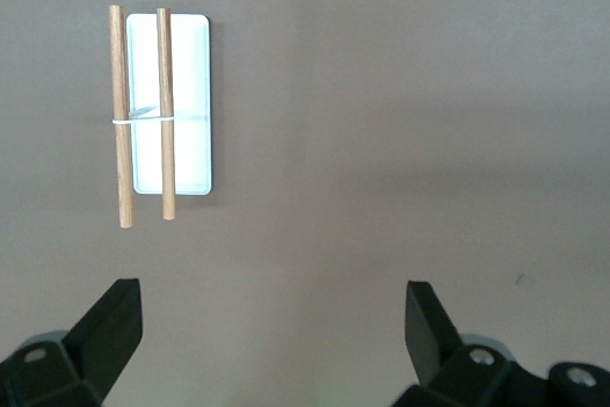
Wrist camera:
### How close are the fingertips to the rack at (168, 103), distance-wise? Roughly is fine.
Distance is 15 inches.

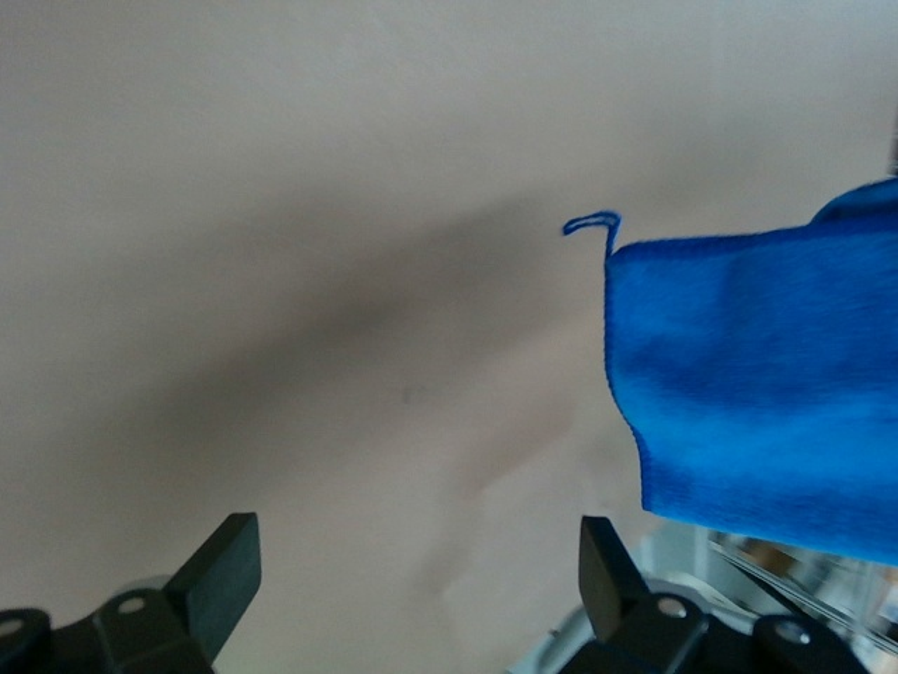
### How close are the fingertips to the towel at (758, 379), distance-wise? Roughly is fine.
Distance is 7 inches.

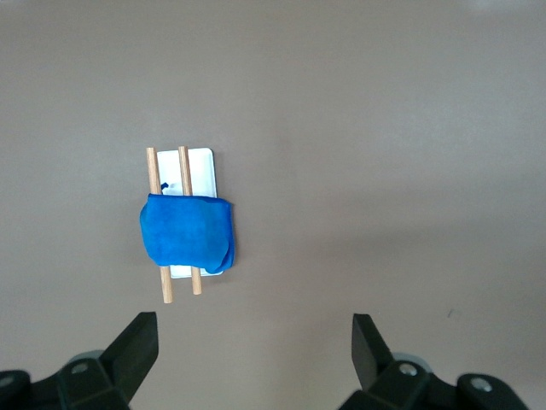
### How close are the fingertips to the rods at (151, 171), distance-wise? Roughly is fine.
Distance is 15 inches.

